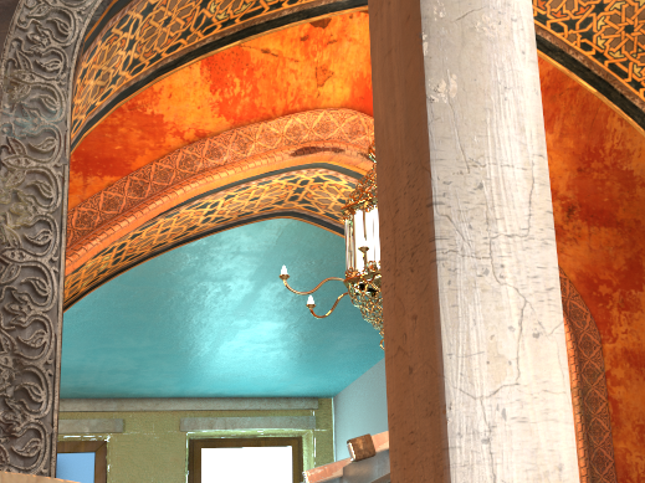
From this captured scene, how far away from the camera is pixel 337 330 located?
39.8 ft

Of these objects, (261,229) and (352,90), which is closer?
(352,90)

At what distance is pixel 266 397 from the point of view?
1506 cm

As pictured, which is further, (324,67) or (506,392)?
(324,67)

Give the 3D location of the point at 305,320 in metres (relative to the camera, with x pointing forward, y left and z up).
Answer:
(11.72, 0.15, -0.86)

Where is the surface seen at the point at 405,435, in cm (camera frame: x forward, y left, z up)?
(169, -14, -31)

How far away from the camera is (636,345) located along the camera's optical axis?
7.93 meters

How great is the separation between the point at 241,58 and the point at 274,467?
8621 millimetres

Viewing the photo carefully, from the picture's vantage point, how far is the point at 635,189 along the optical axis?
8.41m

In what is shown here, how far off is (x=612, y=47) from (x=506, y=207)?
4.29 m

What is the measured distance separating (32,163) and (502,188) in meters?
2.28

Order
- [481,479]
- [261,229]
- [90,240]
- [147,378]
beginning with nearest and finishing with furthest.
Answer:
[481,479], [90,240], [261,229], [147,378]

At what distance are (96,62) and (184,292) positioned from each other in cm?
634

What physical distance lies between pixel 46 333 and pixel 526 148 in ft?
6.99

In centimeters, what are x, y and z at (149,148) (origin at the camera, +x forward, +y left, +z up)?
(743, 109, 60)

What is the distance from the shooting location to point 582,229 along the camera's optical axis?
26.8 feet

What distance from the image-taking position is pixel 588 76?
5943 millimetres

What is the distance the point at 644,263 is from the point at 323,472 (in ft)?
11.2

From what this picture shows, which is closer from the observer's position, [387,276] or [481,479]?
[481,479]

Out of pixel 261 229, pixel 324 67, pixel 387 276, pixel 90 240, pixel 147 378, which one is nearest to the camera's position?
pixel 387 276

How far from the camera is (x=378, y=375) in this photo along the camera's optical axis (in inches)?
533

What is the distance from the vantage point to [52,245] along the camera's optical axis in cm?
360

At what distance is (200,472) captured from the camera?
14.7m
